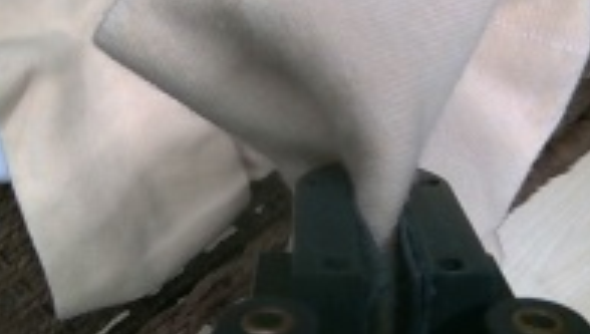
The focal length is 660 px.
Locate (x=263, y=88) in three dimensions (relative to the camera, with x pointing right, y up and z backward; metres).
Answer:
(-0.005, 0.012, -0.104)

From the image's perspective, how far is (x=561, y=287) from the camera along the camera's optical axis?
1.068 feet

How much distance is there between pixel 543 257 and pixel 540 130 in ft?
0.665

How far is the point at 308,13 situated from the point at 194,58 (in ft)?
0.063

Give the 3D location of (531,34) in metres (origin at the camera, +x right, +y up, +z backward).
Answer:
(0.046, 0.026, -0.127)

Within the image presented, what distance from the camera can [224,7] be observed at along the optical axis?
0.093 meters

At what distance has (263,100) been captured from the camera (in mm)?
106

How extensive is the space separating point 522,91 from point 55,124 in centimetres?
14.8

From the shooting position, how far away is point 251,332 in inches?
2.78

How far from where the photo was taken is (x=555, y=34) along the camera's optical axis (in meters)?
0.126

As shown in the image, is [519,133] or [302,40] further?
[519,133]

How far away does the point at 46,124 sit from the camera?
0.698 ft

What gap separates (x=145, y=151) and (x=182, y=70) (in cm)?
13.6

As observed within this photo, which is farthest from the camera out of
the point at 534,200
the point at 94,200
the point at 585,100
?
the point at 534,200

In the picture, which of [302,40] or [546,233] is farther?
[546,233]

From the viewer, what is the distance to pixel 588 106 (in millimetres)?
196

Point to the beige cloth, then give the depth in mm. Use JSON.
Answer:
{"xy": [374, 43], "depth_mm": 94}

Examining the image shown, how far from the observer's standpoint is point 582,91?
0.207 meters
